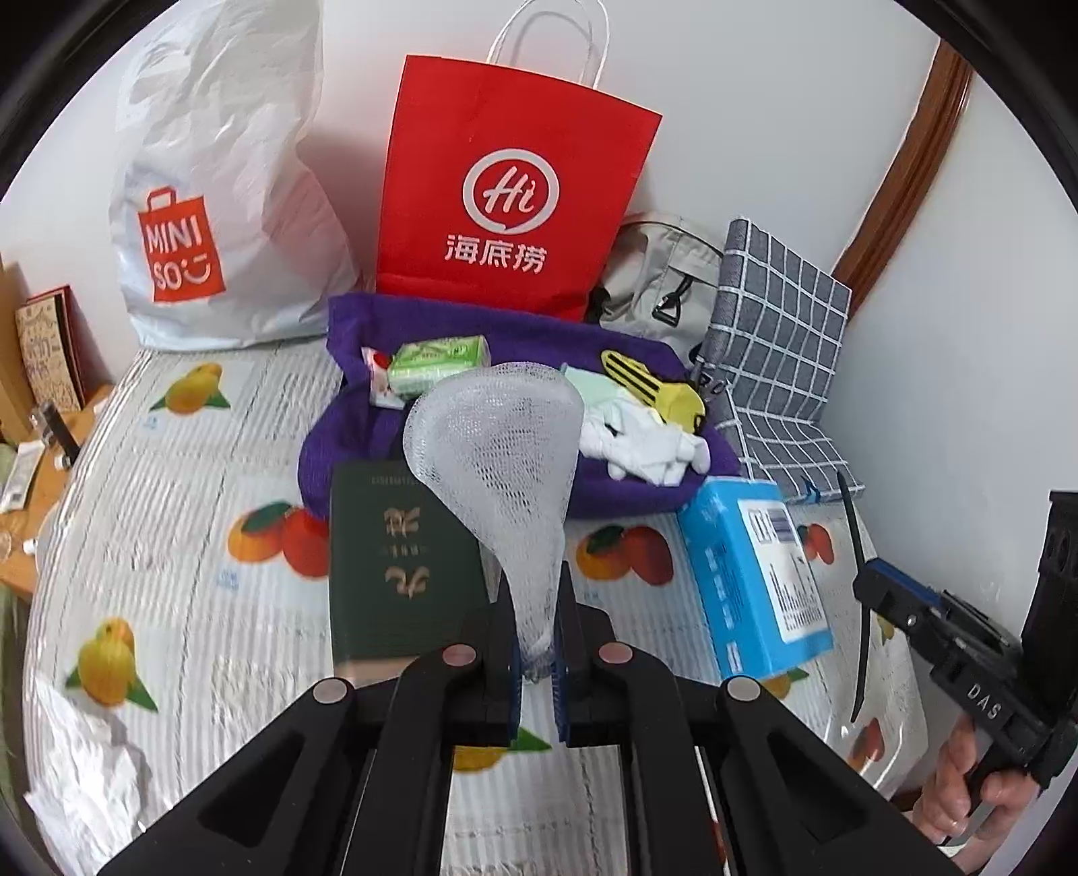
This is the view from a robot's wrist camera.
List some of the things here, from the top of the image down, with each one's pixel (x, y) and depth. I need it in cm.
1. red paper bag: [504, 187], 30.3 cm
2. green tissue pack: [416, 367], 29.5 cm
3. yellow black object: [678, 403], 33.0 cm
4. purple fabric basket: [350, 428], 27.0 cm
5. white glove: [632, 438], 33.5 cm
6. dark green book: [405, 575], 18.7 cm
7. blue box: [763, 606], 24.0 cm

